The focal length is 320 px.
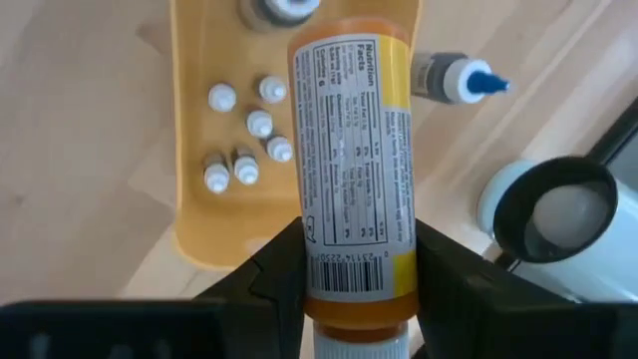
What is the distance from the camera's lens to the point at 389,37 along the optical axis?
0.272 feet

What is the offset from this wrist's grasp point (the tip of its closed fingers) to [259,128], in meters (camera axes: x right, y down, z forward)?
(-0.051, -0.053, 0.117)

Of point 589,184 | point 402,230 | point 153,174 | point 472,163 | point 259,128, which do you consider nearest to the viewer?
point 402,230

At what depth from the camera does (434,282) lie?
0.08 meters

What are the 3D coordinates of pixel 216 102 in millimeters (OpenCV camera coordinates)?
(-68, -52, 220)

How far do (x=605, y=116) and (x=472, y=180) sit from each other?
20.5 cm

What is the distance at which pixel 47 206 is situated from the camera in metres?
0.24

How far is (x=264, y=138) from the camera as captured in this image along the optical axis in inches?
10.49

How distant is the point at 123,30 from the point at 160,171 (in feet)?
0.33

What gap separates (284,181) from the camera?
0.29 meters

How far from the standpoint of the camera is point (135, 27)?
217 millimetres

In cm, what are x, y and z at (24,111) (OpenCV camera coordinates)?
(-19.5, -4.5, 21.4)

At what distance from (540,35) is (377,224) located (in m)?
0.36

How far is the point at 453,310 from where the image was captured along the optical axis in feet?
0.22

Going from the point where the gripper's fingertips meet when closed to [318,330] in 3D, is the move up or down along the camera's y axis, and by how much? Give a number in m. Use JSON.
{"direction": "down", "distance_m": 0.023}

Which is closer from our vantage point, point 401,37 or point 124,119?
point 401,37

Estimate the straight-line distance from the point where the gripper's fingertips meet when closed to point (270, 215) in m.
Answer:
0.17

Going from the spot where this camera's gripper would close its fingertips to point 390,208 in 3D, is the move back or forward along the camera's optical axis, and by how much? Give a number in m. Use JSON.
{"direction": "back", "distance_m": 0.027}

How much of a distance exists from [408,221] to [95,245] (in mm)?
273

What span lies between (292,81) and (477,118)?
1.008 feet

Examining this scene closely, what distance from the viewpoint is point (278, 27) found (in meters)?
0.24

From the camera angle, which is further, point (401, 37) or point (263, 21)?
point (263, 21)

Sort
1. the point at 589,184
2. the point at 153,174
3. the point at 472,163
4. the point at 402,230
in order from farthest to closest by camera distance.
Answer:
the point at 472,163
the point at 589,184
the point at 153,174
the point at 402,230

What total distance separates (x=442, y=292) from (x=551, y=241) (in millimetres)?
276

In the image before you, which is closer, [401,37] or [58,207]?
[401,37]

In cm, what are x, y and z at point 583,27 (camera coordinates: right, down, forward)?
(28.3, -16.0, 34.3)

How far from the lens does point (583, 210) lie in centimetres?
27.2
